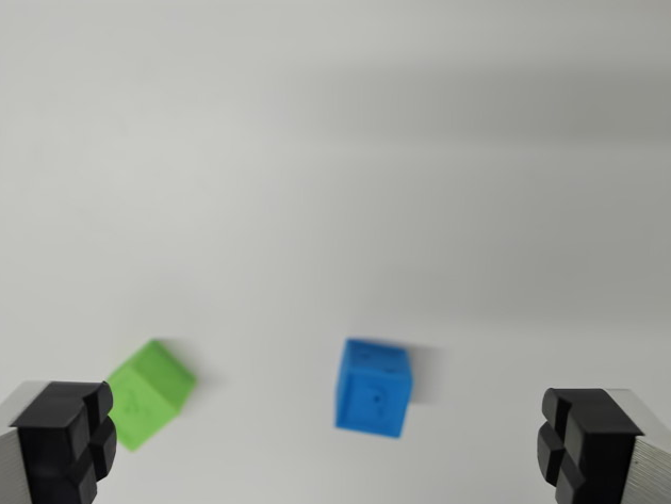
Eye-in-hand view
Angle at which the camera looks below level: 75°
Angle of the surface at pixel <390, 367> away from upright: 0°
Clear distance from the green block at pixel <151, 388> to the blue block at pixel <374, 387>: 12.2 cm
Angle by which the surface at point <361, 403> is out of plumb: 87°
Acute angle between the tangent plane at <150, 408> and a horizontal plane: 4°
